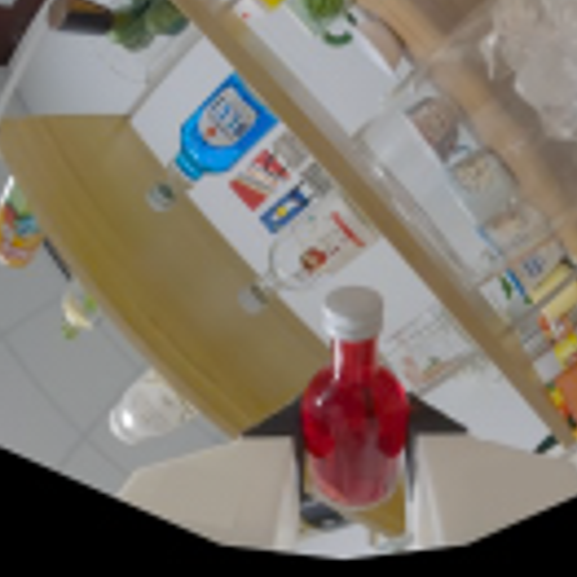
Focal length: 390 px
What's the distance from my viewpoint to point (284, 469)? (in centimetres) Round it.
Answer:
roughly 10 cm
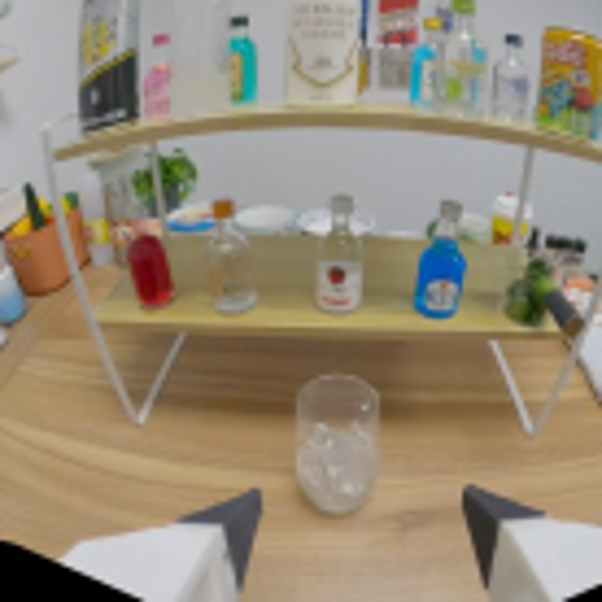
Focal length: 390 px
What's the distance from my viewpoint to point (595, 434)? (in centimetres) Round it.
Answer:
roughly 35 cm
